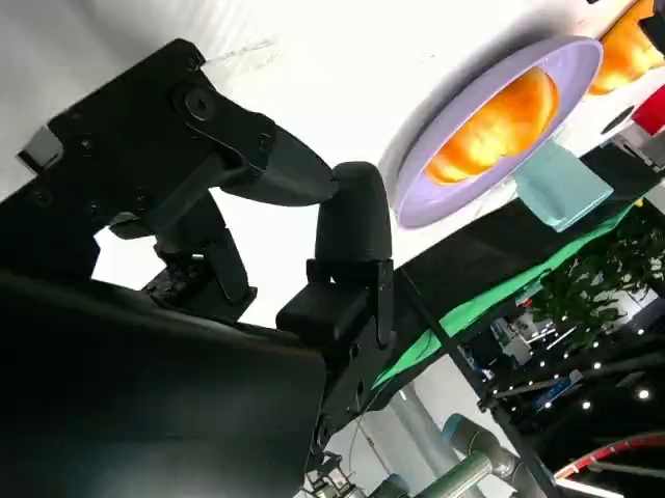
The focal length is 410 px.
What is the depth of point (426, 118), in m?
0.275
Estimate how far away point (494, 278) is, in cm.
94.2
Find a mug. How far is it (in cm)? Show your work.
Pixel: (561, 187)
Opposite edges: (533, 212), (583, 163)
Size in the image = sqrt((583 - 533)^2 + (212 - 163)^2) = 70 px
Actual size ≈ 8.2 cm
Depth = focal length * actual size / size in the image = 410 * 8.2 / 70 = 48.0 cm
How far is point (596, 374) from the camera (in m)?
4.643
